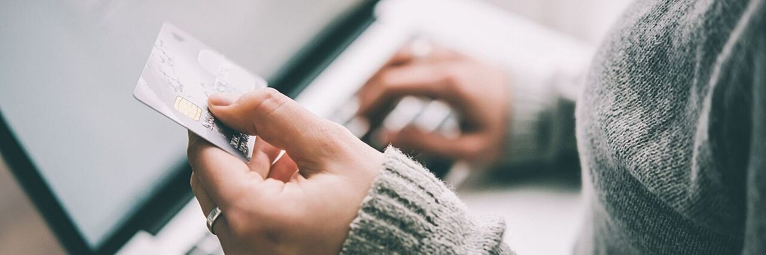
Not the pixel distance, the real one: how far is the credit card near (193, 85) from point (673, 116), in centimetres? Roughly 29.9 centimetres
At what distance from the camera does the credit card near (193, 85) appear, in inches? Roughly 15.2 inches
